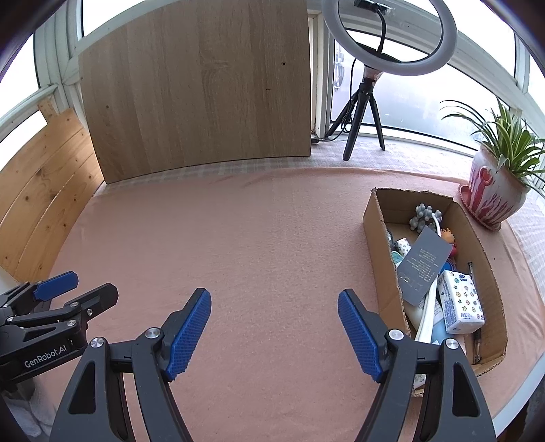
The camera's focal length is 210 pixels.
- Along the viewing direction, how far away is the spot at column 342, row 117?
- Around 42.2 cm
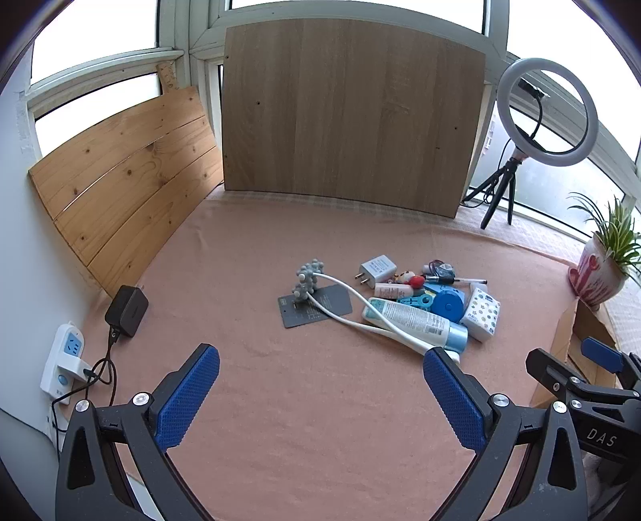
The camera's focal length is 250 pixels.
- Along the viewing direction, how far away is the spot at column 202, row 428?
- Around 20.8 cm
